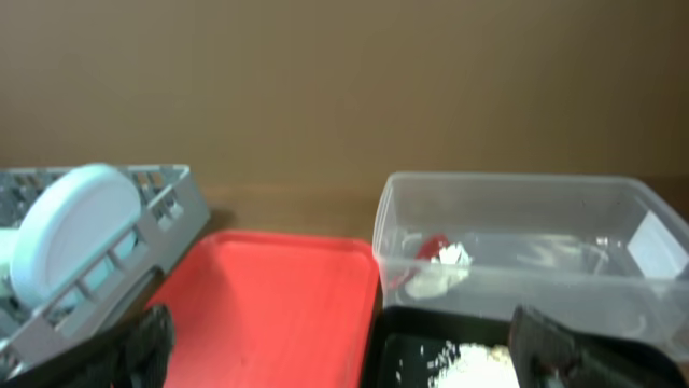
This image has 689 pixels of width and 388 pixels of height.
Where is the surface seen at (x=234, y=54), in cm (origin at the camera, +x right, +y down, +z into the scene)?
(-18.5, -24.0, 60.1)

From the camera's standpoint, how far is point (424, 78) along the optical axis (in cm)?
57.4

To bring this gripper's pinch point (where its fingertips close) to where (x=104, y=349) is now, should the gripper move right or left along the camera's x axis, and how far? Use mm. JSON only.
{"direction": "left", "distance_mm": 46}

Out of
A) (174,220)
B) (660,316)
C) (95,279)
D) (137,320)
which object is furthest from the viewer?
(174,220)

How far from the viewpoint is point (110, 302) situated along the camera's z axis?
0.434 metres

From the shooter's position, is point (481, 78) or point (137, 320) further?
point (481, 78)

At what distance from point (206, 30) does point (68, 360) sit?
2.077 feet

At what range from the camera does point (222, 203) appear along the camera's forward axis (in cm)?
68.9

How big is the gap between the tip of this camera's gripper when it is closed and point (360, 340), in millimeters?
326

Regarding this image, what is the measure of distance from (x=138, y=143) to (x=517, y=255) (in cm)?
74.8

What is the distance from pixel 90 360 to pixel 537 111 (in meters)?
0.653

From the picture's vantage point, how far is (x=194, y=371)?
38.8 cm

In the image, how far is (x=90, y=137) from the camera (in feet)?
2.457

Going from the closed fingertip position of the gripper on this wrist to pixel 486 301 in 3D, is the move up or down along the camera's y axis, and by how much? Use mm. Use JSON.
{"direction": "down", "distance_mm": 78}

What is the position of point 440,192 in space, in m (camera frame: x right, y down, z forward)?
(0.141, -0.001, 0.493)

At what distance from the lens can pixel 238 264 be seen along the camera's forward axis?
527 mm

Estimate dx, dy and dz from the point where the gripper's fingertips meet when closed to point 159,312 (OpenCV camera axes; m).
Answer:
(-0.046, -0.005, -0.006)

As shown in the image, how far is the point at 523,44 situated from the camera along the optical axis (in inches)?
20.65

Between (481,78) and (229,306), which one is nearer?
(229,306)

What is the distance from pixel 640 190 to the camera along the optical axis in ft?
1.357

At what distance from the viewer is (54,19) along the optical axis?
61.8 cm

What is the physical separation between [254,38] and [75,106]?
0.429 meters

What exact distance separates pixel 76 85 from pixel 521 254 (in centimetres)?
85.2

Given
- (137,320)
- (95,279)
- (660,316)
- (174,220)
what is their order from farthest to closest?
(174,220), (95,279), (660,316), (137,320)

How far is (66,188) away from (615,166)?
31.93 inches

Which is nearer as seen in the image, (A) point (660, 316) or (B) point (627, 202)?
(A) point (660, 316)

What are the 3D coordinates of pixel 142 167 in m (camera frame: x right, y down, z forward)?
(-0.358, -0.046, 0.627)
